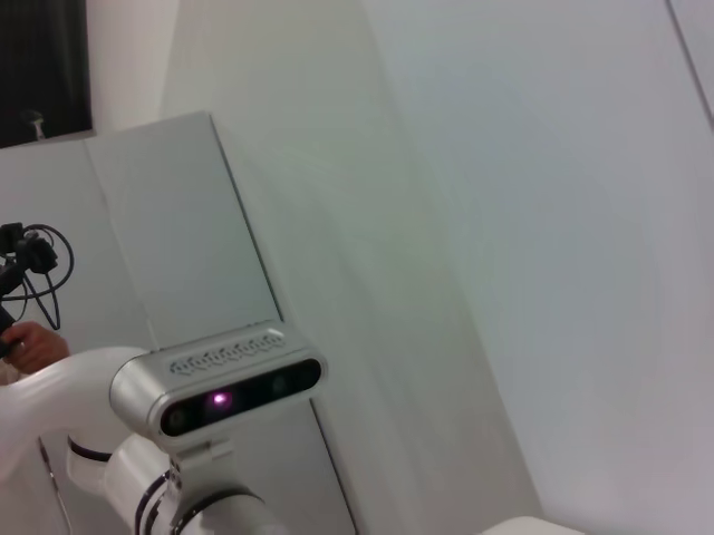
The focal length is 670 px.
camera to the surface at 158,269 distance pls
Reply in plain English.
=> Estimated at 1.89 m.
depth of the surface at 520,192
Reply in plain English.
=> Somewhere near 0.67 m.
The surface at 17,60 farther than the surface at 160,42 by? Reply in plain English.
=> Looks like 1.34 m.
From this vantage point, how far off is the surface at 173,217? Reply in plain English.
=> It's roughly 1.91 m from the lens.
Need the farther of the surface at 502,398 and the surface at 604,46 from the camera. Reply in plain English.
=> The farther one is the surface at 502,398.
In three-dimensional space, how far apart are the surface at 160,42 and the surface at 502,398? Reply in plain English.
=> The distance is about 1.85 m.
